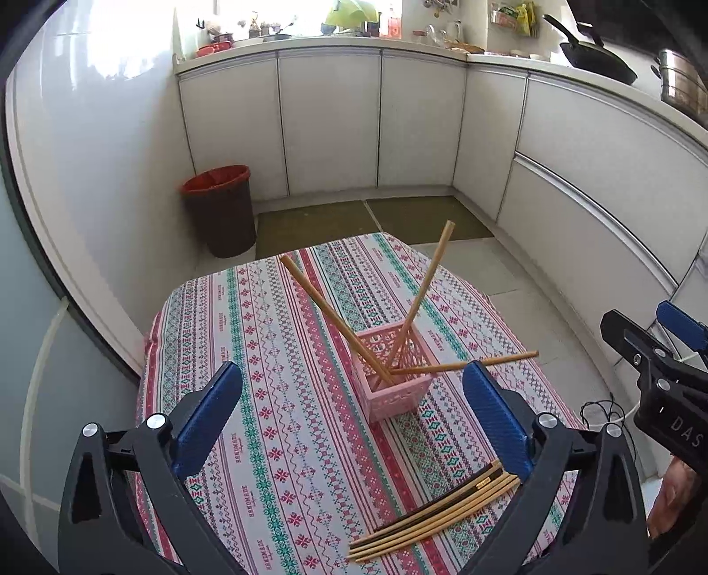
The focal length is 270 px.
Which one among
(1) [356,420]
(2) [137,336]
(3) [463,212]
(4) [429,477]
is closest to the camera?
(4) [429,477]

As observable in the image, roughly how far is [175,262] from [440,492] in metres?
0.91

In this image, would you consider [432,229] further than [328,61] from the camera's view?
Yes

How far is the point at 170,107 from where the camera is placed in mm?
645

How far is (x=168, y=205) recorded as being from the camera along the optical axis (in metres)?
0.72

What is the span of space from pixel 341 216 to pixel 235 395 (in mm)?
1130

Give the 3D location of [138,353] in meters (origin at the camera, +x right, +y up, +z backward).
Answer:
(-0.376, -0.113, -0.357)

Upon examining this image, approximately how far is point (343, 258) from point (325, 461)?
0.36 metres

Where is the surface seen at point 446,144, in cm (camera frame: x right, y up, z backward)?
(43.5, 68.3, -111.0)

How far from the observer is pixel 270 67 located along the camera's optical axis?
732mm

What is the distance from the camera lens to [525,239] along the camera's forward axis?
0.86 m

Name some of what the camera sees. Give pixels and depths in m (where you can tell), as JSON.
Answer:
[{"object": "red liner", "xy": [230, 178]}, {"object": "pink basket", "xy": [392, 381]}, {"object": "patterned tablecloth", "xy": [266, 354], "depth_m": 0.380}]

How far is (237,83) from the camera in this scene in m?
0.74

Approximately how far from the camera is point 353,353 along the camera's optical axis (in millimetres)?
269

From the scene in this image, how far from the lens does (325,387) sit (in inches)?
13.59

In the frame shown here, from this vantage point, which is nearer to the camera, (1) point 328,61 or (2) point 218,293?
(2) point 218,293

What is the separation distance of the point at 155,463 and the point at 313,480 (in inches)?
10.65

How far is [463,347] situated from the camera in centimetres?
38.6
